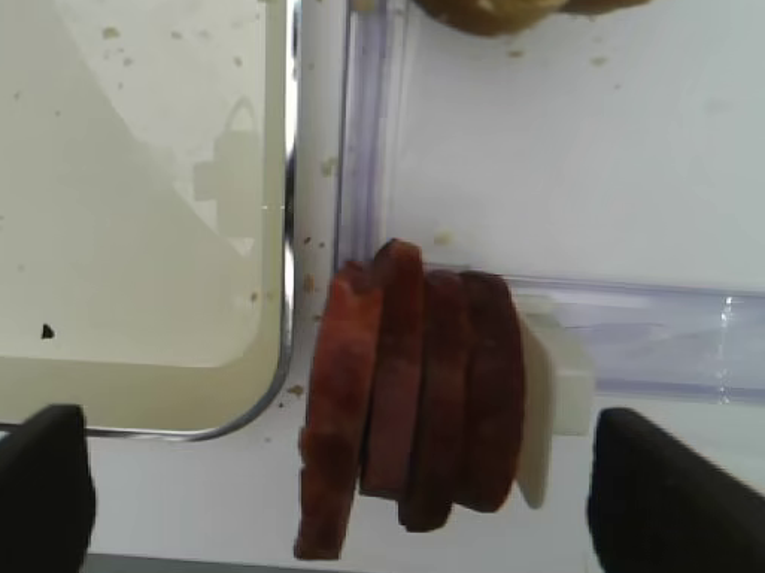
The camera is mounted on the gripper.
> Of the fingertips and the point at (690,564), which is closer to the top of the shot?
The fingertips are nearer the top of the shot than the point at (690,564).
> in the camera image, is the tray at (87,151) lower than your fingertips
No.
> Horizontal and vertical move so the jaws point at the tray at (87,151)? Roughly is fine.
Correction is 7 centimeters to the left and 3 centimeters up.
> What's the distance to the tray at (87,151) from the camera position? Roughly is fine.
The depth is 20 centimeters.
